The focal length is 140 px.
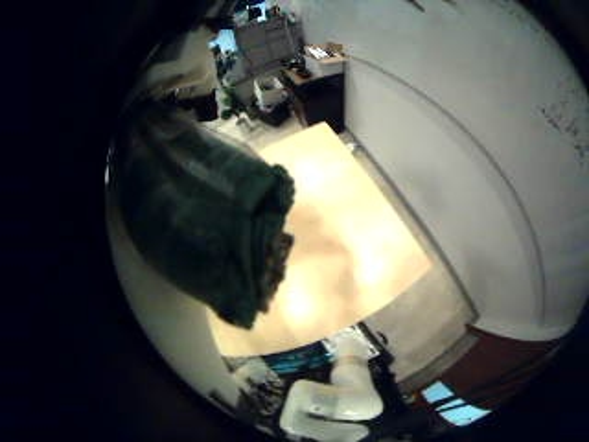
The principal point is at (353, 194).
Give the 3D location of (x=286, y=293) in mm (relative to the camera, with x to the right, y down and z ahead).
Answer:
(-210, 309, 344)

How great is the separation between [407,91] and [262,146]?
5.499 ft

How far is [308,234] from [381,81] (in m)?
0.958

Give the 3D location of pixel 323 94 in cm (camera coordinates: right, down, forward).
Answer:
(-28.2, -92.4, 108.9)

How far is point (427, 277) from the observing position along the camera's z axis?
3.175 feet

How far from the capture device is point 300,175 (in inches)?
19.86

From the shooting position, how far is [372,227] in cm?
44.2

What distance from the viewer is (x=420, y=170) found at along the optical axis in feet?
2.786

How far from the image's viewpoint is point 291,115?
5.606ft

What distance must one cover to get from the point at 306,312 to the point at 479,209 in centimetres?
88.2

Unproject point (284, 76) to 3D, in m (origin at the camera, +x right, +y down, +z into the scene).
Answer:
(-0.869, -1.485, 1.268)

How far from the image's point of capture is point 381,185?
1.300 metres

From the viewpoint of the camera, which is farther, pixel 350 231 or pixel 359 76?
pixel 359 76

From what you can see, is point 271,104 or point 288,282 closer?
point 288,282

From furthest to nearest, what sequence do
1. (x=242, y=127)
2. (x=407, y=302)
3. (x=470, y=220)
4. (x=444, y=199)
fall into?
1. (x=242, y=127)
2. (x=407, y=302)
3. (x=444, y=199)
4. (x=470, y=220)

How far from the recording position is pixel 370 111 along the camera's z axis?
98.3 centimetres

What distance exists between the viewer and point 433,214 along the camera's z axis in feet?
3.026

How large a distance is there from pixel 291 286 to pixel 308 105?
4.351ft

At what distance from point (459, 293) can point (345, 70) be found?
225.1 cm

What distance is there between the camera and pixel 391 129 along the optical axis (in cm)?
90.1

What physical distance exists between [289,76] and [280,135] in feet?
2.512

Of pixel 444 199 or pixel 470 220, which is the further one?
pixel 444 199

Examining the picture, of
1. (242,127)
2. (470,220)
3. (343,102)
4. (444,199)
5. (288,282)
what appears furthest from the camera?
(242,127)
